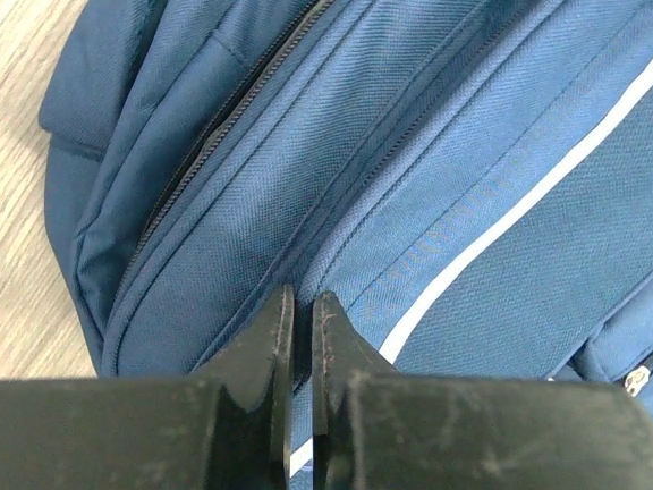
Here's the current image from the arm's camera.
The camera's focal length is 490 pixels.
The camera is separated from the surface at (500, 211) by 17.1 cm.
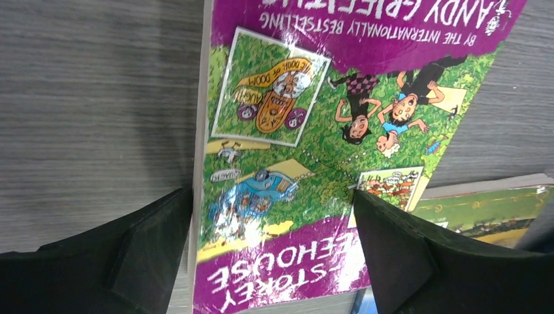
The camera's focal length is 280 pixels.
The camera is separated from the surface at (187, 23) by 11.0 cm.
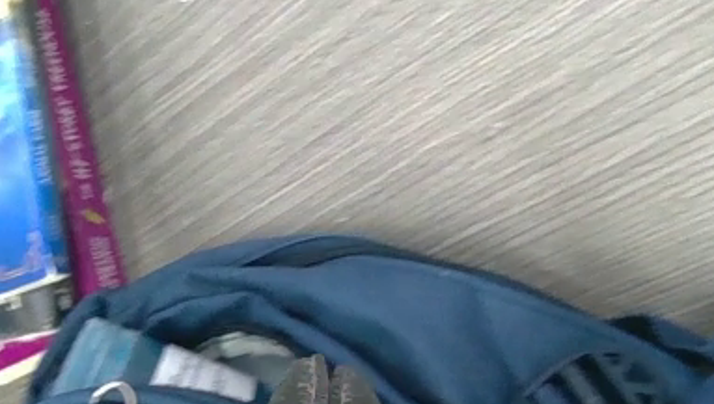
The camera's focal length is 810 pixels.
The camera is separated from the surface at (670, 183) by 25.7 cm.
